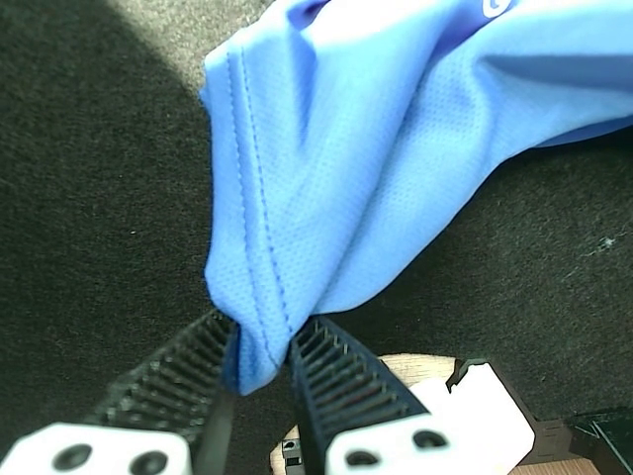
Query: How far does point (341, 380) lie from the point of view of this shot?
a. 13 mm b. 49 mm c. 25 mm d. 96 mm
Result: d
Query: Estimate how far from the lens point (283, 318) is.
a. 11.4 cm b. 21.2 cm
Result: a
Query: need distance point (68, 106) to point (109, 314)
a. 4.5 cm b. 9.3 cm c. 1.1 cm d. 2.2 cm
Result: b
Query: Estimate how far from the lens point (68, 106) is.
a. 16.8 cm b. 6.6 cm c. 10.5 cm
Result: a
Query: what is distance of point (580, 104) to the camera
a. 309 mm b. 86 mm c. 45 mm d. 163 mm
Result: d
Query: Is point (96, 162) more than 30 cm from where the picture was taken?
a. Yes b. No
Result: b
